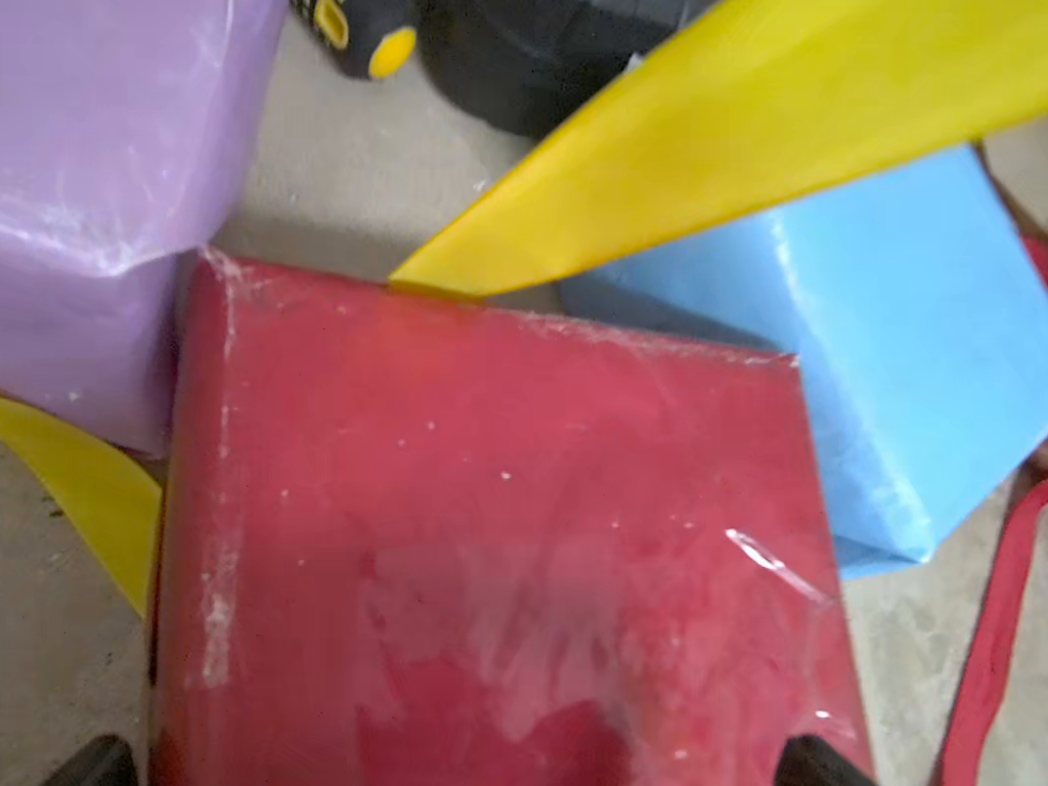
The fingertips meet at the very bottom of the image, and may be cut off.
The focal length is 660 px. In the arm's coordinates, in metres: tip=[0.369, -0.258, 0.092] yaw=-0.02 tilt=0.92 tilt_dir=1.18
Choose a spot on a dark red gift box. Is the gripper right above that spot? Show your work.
Dark red gift box: pixel (501, 629)
Going straight down, the gripper lands at: (467, 777)
Offset right in the picture: about 0.003 m
Offset up in the picture: about 0.019 m
Picture right, in the arm's axes = (cos(yaw), sin(yaw)) = (cos(-0.02), sin(-0.02)) = (1.000, -0.020)
Picture up, in the arm's axes = (-sin(yaw), cos(yaw)) = (0.020, 1.000)
Move = offset right * picture right + offset up * picture up = 0.003 * (1.000, -0.020) + 0.019 * (0.020, 1.000) = (0.003, 0.019) m
Target = tip + move = (0.369, -0.258) + (0.003, 0.019) = (0.372, -0.239) m
Distance to move = sqrt(0.003^2 + 0.019^2) = 0.019 m
Lined up (within 0.02 m)? 0.019 < 0.02, so yes
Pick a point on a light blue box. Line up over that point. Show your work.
Light blue box: pixel (878, 279)
Going straight down, the gripper lands at: (467, 777)
Offset right in the picture: about 0.121 m
Offset up in the picture: about 0.105 m
Picture right, in the arm's axes = (cos(yaw), sin(yaw)) = (cos(-0.02), sin(-0.02)) = (1.000, -0.020)
Picture up, in the arm's axes = (-sin(yaw), cos(yaw)) = (0.020, 1.000)
Move = offset right * picture right + offset up * picture up = 0.121 * (1.000, -0.020) + 0.105 * (0.020, 1.000) = (0.123, 0.103) m
Target = tip + move = (0.369, -0.258) + (0.123, 0.103) = (0.492, -0.155) m
Distance to move = sqrt(0.123^2 + 0.103^2) = 0.160 m
Lined up before moving (within 0.02 m)? 0.160 >= 0.02, so no
